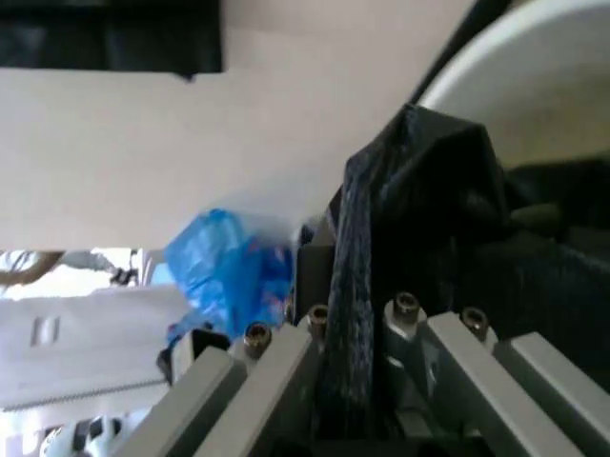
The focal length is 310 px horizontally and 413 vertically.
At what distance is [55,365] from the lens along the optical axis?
3.506 ft

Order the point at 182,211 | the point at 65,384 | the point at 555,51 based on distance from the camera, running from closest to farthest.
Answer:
the point at 555,51 < the point at 182,211 < the point at 65,384

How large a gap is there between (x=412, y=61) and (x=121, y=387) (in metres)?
1.197

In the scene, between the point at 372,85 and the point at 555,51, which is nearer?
the point at 555,51

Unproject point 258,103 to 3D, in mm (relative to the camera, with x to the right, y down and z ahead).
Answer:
(-70, -153, 492)

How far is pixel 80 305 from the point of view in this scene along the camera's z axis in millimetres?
1149

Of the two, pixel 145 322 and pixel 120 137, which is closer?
pixel 120 137

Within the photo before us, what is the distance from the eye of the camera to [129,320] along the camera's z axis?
1175 mm

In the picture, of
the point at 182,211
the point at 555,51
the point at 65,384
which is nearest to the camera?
the point at 555,51

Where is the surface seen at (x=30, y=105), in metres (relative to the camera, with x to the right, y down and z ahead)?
(-0.366, -0.127, 0.410)

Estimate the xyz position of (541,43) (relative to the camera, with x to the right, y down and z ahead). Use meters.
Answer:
(0.138, -0.081, 0.176)

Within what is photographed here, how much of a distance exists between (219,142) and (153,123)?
10.6 centimetres

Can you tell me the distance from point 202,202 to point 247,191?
9.6cm

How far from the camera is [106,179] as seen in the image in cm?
54.3

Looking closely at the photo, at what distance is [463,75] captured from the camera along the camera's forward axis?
206 millimetres

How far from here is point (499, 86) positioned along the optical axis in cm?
21.0

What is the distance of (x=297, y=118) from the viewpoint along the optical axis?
53.2cm

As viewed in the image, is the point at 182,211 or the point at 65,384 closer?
the point at 182,211

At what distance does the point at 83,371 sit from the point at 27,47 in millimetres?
1063

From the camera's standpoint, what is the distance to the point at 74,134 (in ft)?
1.506

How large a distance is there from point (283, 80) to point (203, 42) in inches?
6.03

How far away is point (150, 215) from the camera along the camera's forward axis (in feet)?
2.131

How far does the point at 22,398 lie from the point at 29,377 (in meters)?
0.049
